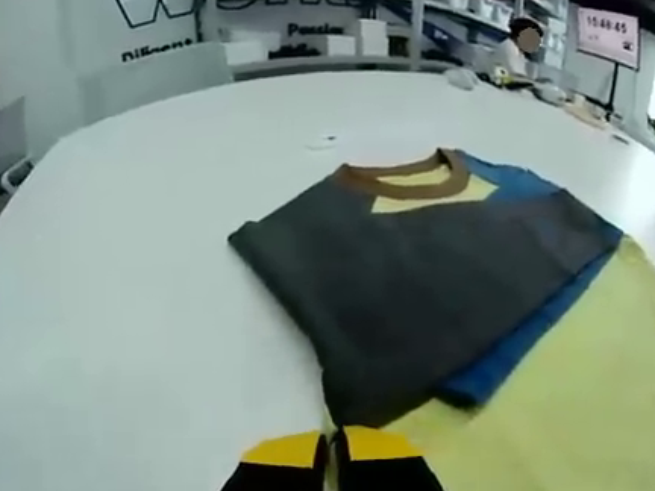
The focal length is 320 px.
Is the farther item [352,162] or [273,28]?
[273,28]

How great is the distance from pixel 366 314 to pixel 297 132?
31.1cm

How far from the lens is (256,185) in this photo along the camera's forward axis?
28.1 centimetres

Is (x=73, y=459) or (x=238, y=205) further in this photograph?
(x=238, y=205)

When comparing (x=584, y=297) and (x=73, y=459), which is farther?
(x=584, y=297)

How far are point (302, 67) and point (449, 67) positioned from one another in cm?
126.7

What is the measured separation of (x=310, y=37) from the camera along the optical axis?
2.323 meters

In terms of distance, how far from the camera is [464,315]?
152mm

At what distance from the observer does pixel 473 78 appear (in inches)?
37.79

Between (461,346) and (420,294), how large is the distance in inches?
1.49

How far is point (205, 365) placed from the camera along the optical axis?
0.458 feet

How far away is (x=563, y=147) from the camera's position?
0.481 metres

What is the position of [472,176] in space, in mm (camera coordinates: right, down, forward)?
(144, -72, 294)

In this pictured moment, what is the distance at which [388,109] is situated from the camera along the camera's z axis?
20.10 inches

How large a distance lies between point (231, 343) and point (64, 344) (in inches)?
4.48

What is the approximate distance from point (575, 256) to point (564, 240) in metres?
0.022

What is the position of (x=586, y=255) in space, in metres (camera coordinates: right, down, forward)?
(0.212, 0.000, 0.201)

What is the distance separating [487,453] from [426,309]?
78 millimetres

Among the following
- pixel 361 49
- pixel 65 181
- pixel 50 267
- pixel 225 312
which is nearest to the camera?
pixel 225 312

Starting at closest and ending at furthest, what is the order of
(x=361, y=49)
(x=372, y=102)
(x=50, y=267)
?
(x=50, y=267) < (x=372, y=102) < (x=361, y=49)

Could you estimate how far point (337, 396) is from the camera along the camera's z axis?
12.2 centimetres

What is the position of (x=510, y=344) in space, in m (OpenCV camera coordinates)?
(0.096, 0.048, 0.142)

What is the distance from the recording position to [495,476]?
0.093m
